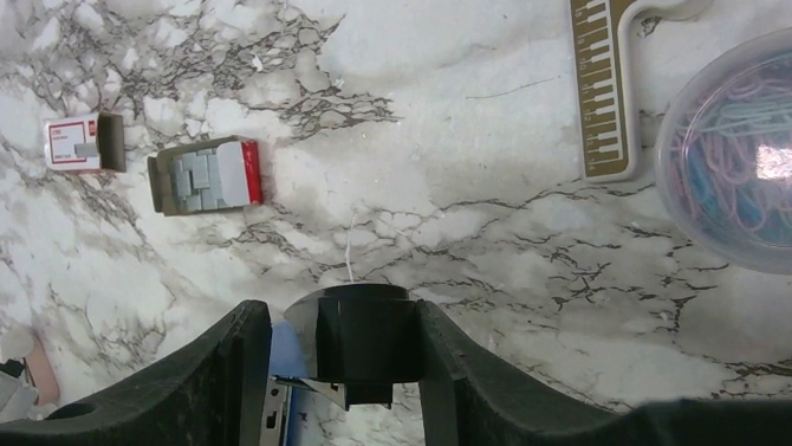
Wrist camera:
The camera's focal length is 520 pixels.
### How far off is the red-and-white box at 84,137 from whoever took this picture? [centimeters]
34

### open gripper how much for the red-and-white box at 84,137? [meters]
0.04

